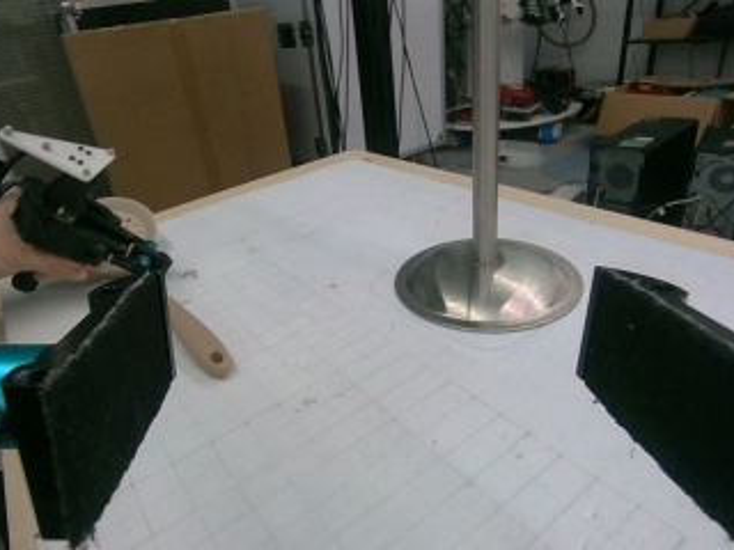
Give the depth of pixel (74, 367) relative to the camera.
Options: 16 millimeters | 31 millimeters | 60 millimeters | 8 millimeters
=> 60 millimeters
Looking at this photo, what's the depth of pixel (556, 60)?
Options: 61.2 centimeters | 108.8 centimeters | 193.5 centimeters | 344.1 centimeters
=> 344.1 centimeters
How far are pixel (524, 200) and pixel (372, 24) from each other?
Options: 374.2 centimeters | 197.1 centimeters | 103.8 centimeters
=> 103.8 centimeters
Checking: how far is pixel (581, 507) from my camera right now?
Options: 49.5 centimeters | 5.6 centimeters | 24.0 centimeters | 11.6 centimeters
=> 24.0 centimeters
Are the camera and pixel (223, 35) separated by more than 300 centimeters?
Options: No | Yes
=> No
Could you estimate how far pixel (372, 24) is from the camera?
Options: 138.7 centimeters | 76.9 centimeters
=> 138.7 centimeters
